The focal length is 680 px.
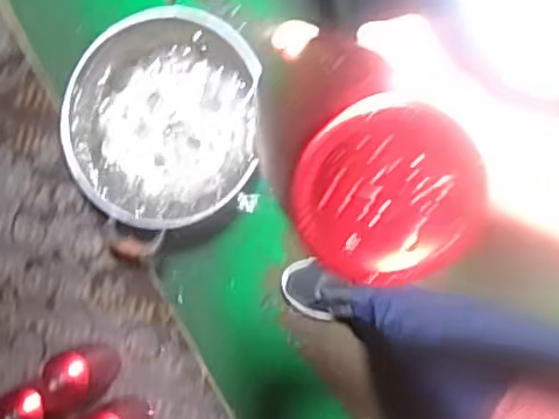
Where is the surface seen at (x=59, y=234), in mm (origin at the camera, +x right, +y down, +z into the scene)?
(-386, 43, 1175)

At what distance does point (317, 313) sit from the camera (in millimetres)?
1197

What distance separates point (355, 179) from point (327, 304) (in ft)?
3.018

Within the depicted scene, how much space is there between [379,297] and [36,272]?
596 mm

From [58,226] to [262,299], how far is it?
0.385 metres

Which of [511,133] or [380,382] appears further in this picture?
[380,382]

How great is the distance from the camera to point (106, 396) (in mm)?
1113

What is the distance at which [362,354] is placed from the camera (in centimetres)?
121.1

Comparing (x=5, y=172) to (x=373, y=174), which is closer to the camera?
(x=373, y=174)

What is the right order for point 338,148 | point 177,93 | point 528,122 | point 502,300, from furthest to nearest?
1. point 177,93
2. point 502,300
3. point 528,122
4. point 338,148

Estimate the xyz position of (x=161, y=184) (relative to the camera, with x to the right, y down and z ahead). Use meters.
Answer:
(-0.193, -0.040, 1.113)

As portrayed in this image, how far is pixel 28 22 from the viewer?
4.434ft

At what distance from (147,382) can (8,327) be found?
270 mm

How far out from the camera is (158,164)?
3.667 ft

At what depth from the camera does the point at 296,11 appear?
4.219ft

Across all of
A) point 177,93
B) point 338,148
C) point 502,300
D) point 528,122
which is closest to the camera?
point 338,148

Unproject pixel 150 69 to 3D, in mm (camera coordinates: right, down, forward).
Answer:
(-209, -225, 1121)

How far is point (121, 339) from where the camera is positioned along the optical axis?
1.166 meters

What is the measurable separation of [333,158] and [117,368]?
97.8 centimetres

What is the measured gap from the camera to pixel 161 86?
3.697 ft

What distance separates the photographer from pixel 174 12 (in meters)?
1.094

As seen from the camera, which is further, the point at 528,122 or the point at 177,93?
the point at 177,93

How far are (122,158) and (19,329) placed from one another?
1.182 feet
